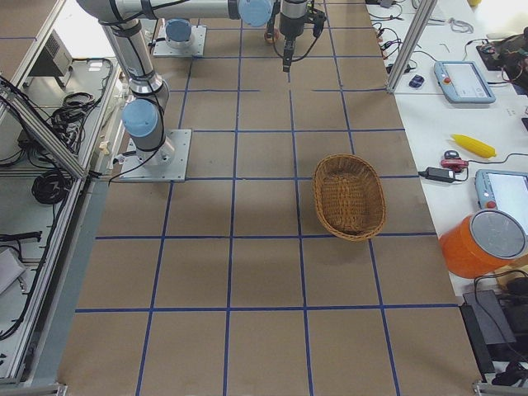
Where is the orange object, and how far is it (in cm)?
(483, 242), 91.2 cm
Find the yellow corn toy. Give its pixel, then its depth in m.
(470, 145), 1.308 m
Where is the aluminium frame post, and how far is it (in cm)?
(422, 19), 110.0 cm
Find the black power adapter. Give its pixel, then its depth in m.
(431, 172), 1.258 m
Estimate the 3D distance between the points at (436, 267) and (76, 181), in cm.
204.5
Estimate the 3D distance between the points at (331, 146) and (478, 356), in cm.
84.3
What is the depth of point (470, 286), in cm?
103.2
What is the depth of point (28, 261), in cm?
169.8
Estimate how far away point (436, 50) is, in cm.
168.4
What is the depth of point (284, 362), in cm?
87.2
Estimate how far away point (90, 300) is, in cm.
96.1
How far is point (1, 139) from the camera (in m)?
2.109
